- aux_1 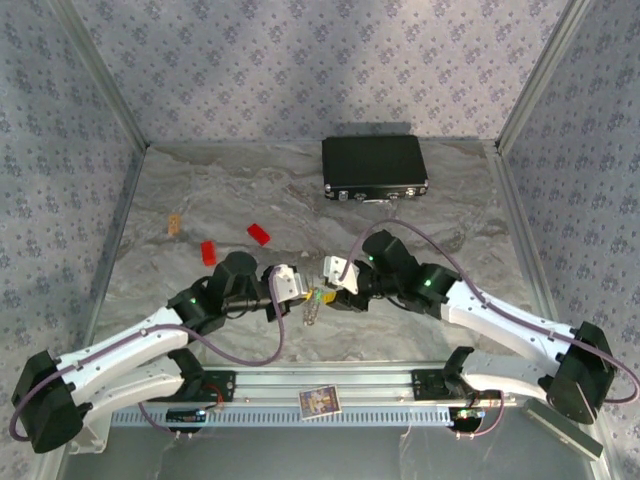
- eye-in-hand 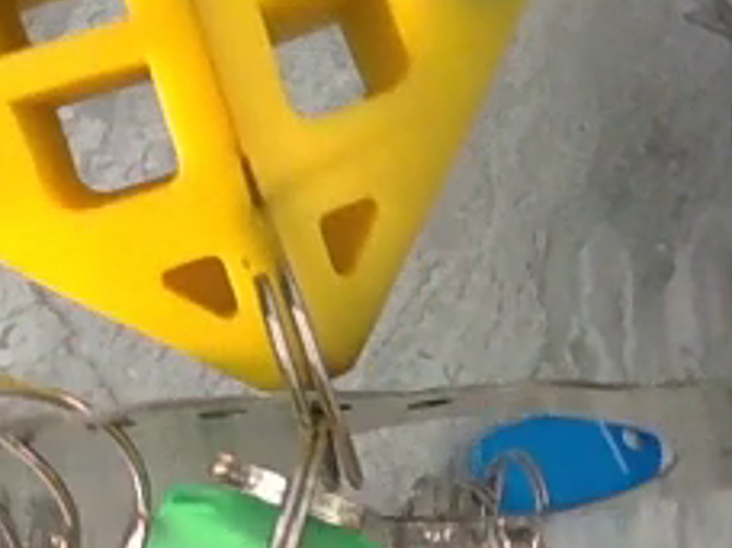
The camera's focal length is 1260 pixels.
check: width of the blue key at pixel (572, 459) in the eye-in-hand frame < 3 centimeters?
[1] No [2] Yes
[2]
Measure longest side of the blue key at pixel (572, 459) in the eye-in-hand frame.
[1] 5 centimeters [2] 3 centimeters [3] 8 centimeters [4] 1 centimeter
[1]
